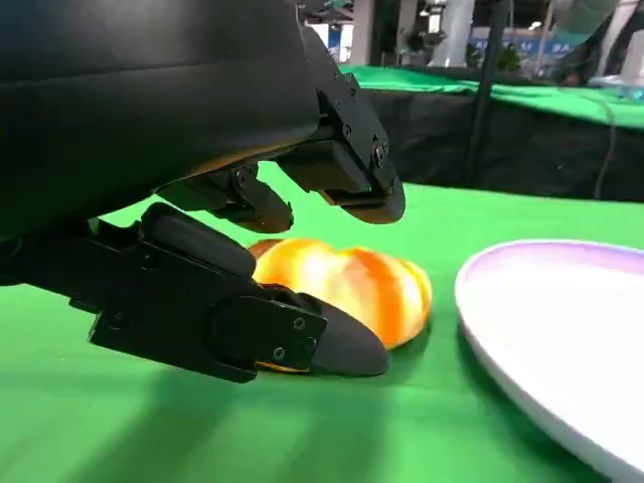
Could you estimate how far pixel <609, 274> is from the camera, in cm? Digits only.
25.1

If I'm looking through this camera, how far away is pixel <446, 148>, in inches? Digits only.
31.0

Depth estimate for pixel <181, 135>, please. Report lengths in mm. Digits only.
63

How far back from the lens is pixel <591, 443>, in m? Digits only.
0.117

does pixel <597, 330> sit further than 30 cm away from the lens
No

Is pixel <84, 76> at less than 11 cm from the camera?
Yes

